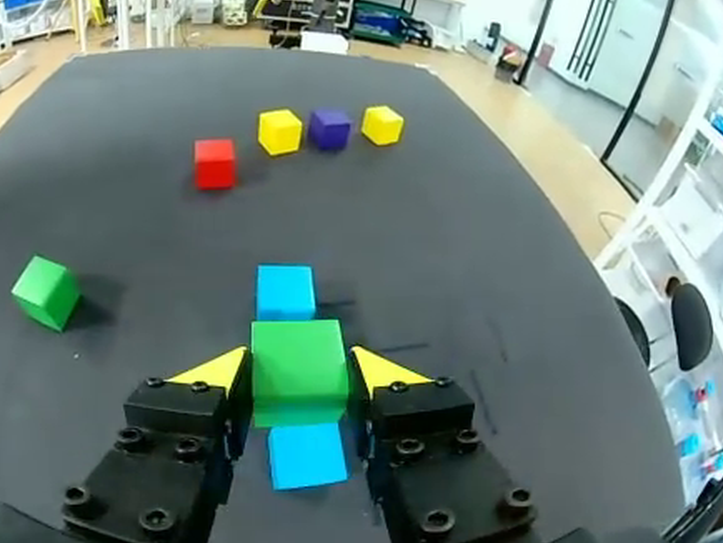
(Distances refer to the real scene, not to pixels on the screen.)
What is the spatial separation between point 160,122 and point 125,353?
257mm

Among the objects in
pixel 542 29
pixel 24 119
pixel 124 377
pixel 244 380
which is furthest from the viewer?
pixel 542 29

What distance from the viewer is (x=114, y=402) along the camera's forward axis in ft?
0.47

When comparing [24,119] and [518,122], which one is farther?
[518,122]

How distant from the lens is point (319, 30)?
2078mm

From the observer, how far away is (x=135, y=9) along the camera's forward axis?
2.23 meters

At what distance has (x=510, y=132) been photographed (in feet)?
8.20

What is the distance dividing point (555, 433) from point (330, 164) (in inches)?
11.69

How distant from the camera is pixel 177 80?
364mm

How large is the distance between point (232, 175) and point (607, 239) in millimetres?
2396

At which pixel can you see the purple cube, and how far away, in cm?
(330, 129), 31.3 cm

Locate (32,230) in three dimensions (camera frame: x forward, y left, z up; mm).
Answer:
(181, 250, 22)

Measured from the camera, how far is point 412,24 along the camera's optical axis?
354.2cm

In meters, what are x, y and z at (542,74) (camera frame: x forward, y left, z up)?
(3.384, -2.306, 2.263)

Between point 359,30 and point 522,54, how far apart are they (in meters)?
2.16

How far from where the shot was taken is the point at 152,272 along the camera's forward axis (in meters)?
0.20

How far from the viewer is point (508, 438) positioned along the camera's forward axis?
0.19m

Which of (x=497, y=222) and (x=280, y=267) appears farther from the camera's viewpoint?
(x=497, y=222)
